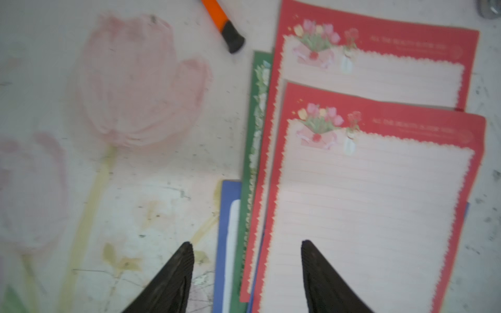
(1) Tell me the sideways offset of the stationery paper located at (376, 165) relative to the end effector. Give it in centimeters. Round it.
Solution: 12 cm right
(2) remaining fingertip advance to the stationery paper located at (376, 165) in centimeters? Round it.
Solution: 7 cm
